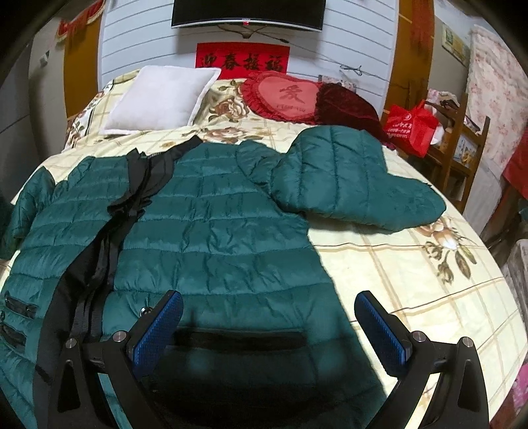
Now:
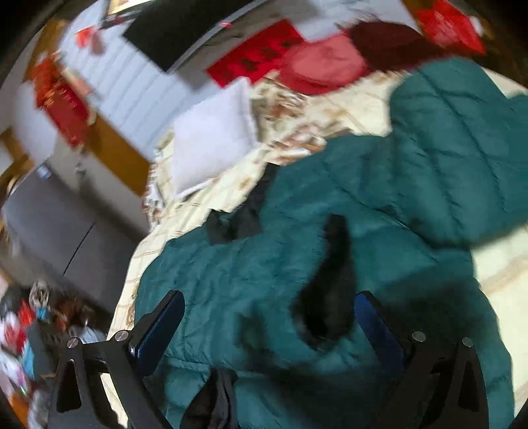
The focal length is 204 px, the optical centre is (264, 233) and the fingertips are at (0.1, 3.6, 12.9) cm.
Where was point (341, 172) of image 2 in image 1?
[244, 159]
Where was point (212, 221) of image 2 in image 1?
[133, 156]
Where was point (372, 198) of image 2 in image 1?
[255, 176]
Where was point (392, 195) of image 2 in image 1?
[268, 176]
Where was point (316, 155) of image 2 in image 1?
[232, 145]
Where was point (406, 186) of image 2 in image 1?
[279, 173]
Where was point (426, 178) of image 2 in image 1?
[293, 173]
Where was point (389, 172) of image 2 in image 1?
[273, 165]
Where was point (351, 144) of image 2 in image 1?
[260, 148]
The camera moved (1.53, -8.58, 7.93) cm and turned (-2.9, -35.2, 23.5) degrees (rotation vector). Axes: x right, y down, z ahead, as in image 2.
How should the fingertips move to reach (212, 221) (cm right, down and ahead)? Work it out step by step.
Match in image 1: (133, 156)
Lens distortion: too large to triangulate
Estimated depth ≈ 35.1 cm
Right of the camera ≈ -9.2 cm
Down from the camera ≈ -2.0 cm
From the fingertips = (right, down, depth) − fingertips = (-9.2, -2.0, 35.1) − (0.1, 3.6, 12.9) = (-9.3, -5.6, 22.2) cm
If I closed now, would that point be between the fingertips? no
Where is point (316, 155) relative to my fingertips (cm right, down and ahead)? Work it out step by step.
Match in image 1: (232, 145)
Lens distortion: small
Corrected for the turn = (232, 145) rotated by (2.9, 35.2, -23.5) degrees = (322, 123)
Parallax in y = 123 − 155 = -32 px
Pixels from centre = 123 − 233 = -110 px
Depth = (focal length × move down − pixels from centre × move ahead) / parallax = (204 × (-8.58) − (-110) × 7.93) / (-32) = (-1750.32 − (-872.3)) / (-32) = -878.02 / (-32) = 27.4 cm
Right of the camera ≈ 7.6 cm
Down from the camera ≈ -11.3 cm
From the fingertips = (right, down, depth) − fingertips = (7.6, -11.3, 27.4) − (0.1, 3.6, 12.9) = (7.5, -14.9, 14.5) cm
If I closed now, would that point be between the fingertips? no
